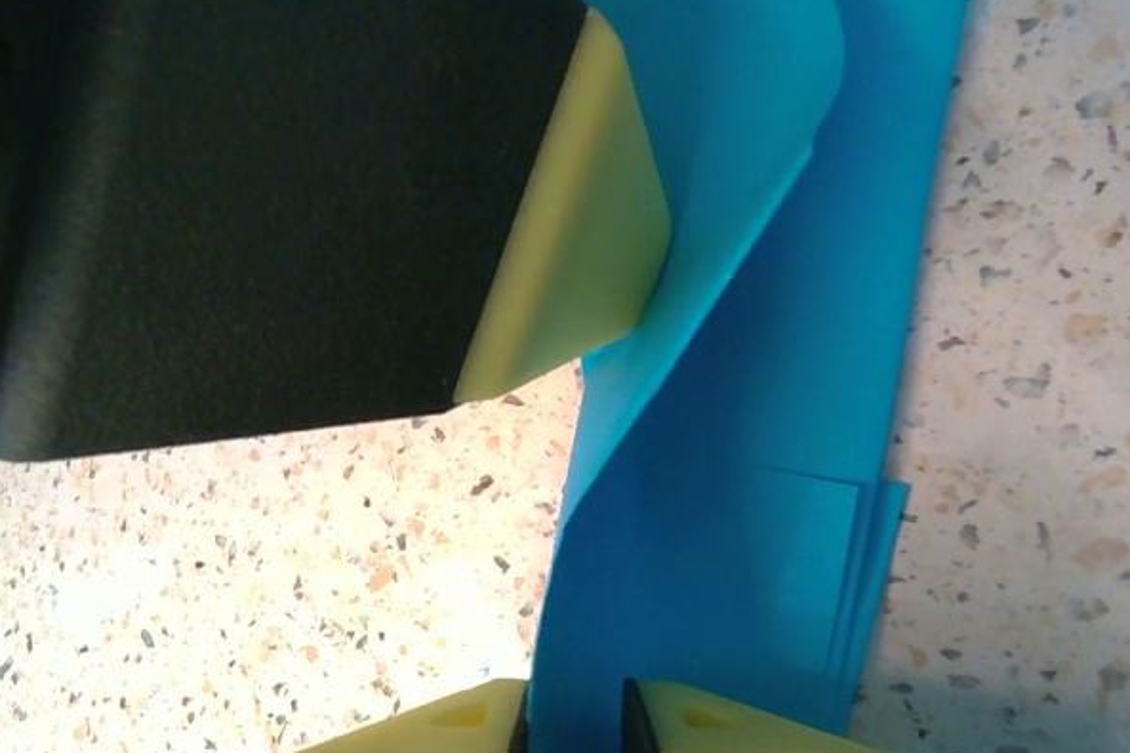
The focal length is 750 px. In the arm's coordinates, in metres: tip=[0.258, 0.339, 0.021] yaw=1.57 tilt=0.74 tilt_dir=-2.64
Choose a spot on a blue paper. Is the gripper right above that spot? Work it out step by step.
Blue paper: at (726, 546)
Spot straight below the gripper: (581, 715)
Offset right in the image ≈ 0.018 m
Offset up in the image ≈ 0.021 m
Image right, in the arm's axes = (cos(yaw), sin(yaw)) = (cos(1.57), sin(1.57)) = (0.001, 1.000)
Image up, in the arm's axes = (-sin(yaw), cos(yaw)) = (-1.000, 0.001)
Move = offset right × image right + offset up × image up = 0.018 × (0.001, 1.000) + 0.021 × (-1.000, 0.001) = (-0.021, 0.018) m
Target = tip + move = (0.258, 0.339) + (-0.021, 0.018) = (0.237, 0.357) m
Distance to move = √((-0.021)² + 0.018²) = 0.028 m
Lined up (within 0.02 m)? 0.028 ≥ 0.02, so no
